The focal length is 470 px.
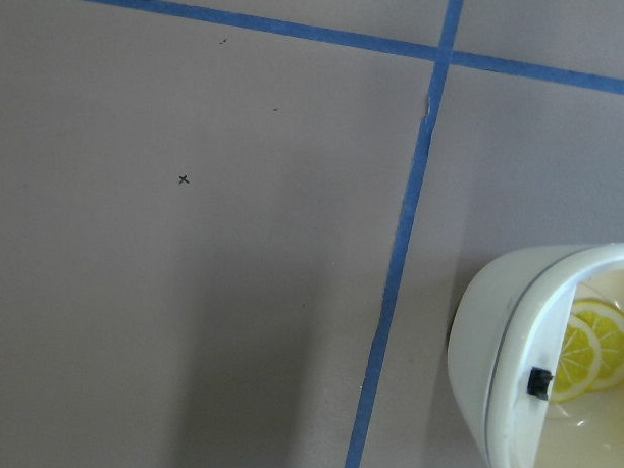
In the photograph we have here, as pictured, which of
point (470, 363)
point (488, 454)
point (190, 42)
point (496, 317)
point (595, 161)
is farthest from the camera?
point (190, 42)

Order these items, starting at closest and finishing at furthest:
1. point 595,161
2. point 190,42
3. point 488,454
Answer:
point 488,454 → point 595,161 → point 190,42

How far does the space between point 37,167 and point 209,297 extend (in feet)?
0.55

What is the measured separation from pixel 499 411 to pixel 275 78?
26.1cm

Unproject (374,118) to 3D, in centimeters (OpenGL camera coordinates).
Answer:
(4.5, 8.3, -33.9)

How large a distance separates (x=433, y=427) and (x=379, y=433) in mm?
38

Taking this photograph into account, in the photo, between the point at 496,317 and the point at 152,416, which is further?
the point at 152,416

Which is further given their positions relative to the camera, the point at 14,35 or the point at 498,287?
the point at 14,35

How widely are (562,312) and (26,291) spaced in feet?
1.20

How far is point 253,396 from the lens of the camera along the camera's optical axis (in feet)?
1.14

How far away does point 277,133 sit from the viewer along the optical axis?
13.60 inches

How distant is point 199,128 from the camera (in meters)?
0.35

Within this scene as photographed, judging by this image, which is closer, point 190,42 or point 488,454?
point 488,454

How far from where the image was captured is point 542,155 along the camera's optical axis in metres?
0.33

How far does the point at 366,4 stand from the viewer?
1.116 feet

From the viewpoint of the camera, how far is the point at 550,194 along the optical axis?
12.93 inches

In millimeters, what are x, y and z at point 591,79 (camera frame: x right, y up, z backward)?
(194, 108, -326)

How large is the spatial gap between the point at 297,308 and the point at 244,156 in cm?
11.8

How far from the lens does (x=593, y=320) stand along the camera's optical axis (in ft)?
1.04

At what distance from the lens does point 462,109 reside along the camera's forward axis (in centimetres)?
33.4

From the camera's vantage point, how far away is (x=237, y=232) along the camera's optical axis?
1.143 feet

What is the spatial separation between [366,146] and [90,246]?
22.2 cm

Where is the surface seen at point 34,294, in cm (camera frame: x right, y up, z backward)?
(-21.5, -4.6, -36.2)
